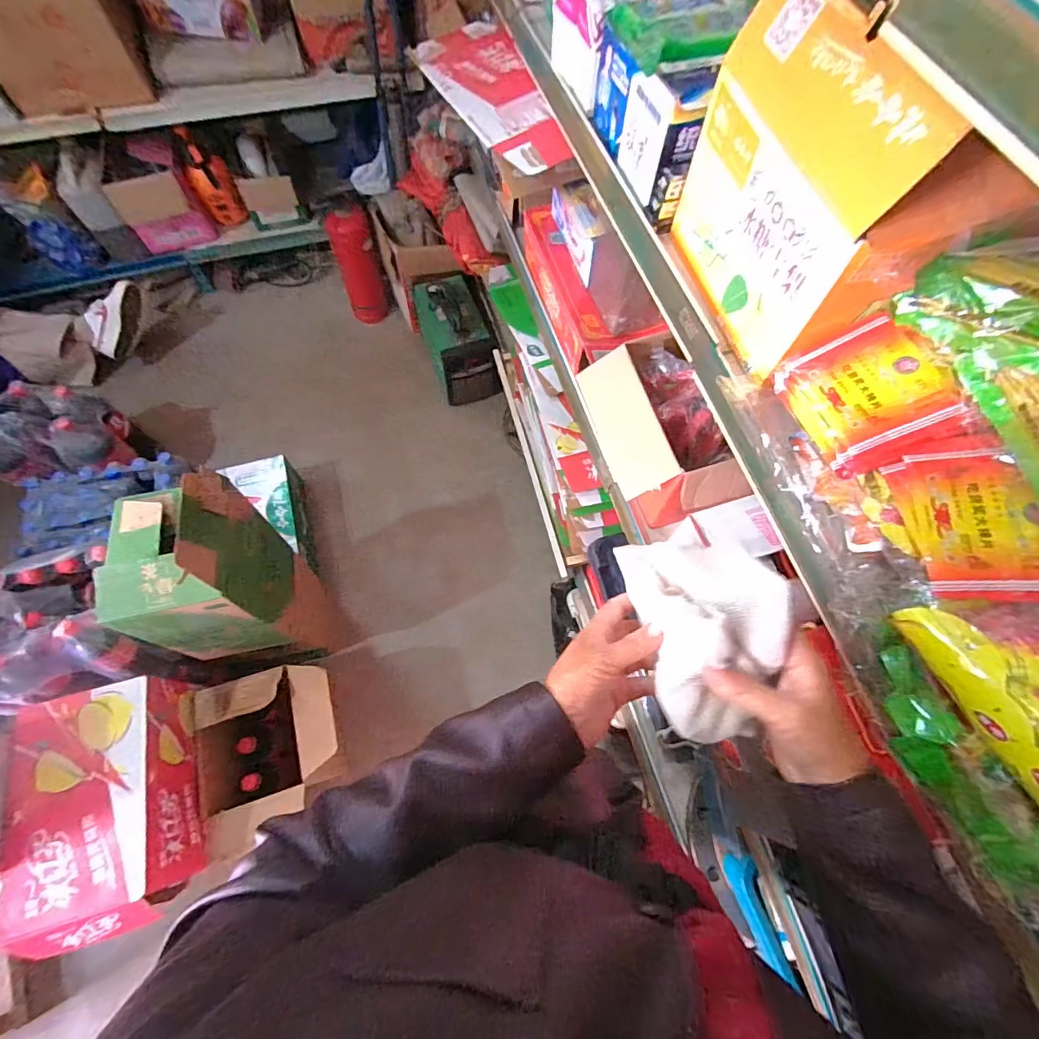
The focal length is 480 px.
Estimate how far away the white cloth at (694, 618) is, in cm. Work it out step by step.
Endpoints: (687, 520), (749, 735)
Actual size ≈ 15.5 cm
Apparent size = sqrt((749 - 687)^2 + (735 - 520)^2) = 224 px
Depth = focal length * actual size / apparent size = 480 * 15.5 / 224 = 33.2 cm
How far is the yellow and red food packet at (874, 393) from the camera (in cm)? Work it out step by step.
Endpoints: (803, 431), (940, 357)
Actual size ≈ 16.0 cm
Apparent size = sqrt((940 - 803)^2 + (431 - 357)^2) = 156 px
Depth = focal length * actual size / apparent size = 480 * 16.0 / 156 = 49.2 cm
